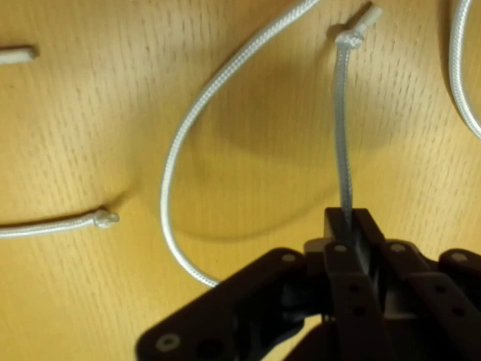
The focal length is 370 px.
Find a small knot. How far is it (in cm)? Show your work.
Position in the image: (350, 38)
Edges: (336, 36), (363, 40)
Apparent size = sqrt((363 - 336)**2 + (40 - 36)**2) = 27 px
Real size ~ 1.4 cm
Depth = focal length * real size / apparent size = 370 * 1.4 / 27 = 19.2 cm
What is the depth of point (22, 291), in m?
0.263
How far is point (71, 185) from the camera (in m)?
0.224
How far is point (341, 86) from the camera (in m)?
0.196
